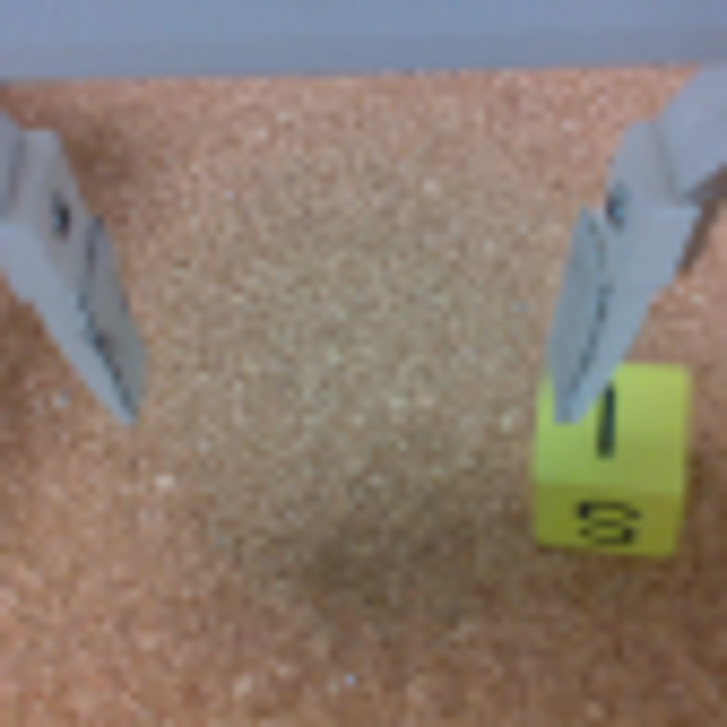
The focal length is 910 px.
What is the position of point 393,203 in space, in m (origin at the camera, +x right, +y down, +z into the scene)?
(0.007, -0.056, 0.315)

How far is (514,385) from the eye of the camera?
26.6 cm

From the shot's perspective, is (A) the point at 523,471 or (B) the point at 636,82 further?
(B) the point at 636,82

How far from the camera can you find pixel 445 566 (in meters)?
0.238

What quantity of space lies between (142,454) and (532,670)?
130mm

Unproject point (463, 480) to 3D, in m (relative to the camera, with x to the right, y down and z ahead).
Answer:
(0.025, 0.032, 0.252)

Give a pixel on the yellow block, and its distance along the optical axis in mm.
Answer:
[601,471], 207 mm

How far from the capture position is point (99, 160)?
1.168 feet

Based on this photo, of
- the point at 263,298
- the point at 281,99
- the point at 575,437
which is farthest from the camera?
the point at 281,99

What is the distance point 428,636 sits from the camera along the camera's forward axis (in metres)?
0.229

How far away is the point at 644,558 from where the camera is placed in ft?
0.757

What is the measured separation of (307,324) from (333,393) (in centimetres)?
2.9

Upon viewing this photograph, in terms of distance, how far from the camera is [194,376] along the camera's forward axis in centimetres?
28.9

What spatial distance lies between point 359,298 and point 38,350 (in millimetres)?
109

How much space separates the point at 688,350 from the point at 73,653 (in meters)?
0.189

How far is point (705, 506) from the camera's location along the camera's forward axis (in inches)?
9.30

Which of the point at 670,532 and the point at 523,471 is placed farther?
the point at 523,471

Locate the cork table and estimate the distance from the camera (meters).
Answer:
(350, 523), 0.250 meters

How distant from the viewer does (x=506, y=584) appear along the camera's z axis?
233 mm
